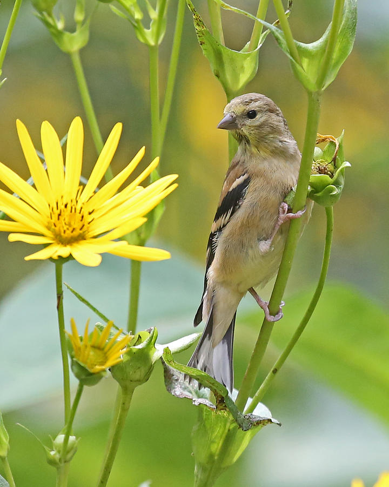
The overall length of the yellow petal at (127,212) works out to 1.5 inches.
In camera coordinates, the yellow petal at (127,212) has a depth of 15.7 inches.
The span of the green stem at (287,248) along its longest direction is 5.1 inches.
